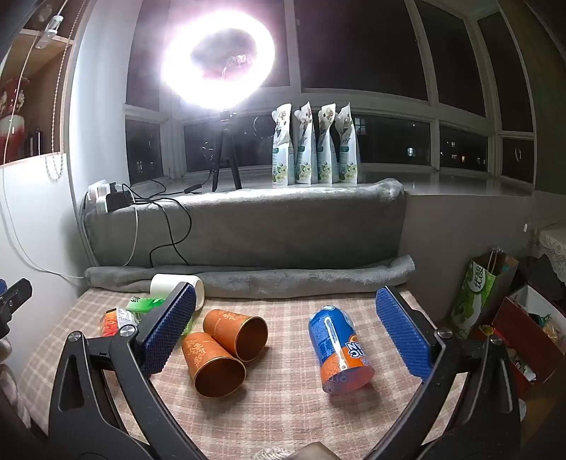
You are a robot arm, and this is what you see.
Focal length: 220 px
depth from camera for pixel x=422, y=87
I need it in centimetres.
approximately 96.1 centimetres

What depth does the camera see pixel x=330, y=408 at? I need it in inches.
approximately 7.2 inches

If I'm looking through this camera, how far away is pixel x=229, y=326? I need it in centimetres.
approximately 26.3 centimetres

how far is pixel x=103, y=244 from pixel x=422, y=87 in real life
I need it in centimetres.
approximately 171.5 centimetres

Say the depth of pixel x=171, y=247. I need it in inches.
approximately 17.1 inches

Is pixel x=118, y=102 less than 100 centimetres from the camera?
yes

